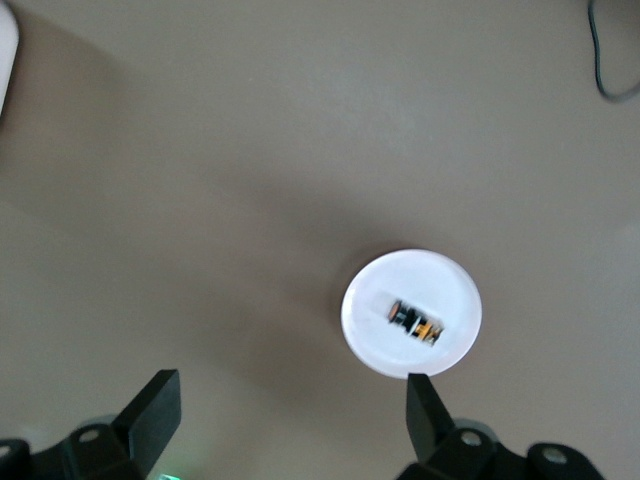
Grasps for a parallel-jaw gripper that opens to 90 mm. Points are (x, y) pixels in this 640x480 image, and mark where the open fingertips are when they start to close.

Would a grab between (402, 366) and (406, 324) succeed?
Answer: No

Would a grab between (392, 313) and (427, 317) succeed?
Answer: No

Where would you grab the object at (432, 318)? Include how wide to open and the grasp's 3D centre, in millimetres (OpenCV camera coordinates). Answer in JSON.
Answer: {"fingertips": [[403, 331], [429, 306]], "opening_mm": 52, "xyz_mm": [129, 106, 531]}

